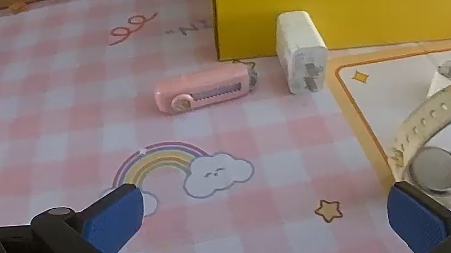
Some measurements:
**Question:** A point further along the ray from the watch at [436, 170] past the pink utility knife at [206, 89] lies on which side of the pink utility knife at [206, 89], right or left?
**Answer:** Left.

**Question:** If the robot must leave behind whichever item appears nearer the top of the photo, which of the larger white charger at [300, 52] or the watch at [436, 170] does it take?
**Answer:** The watch.

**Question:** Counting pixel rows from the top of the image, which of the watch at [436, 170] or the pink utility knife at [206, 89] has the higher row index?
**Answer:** The watch.

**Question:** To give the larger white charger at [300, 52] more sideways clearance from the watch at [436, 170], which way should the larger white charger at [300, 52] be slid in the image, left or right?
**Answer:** Left.

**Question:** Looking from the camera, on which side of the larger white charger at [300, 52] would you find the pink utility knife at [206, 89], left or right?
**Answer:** Left.

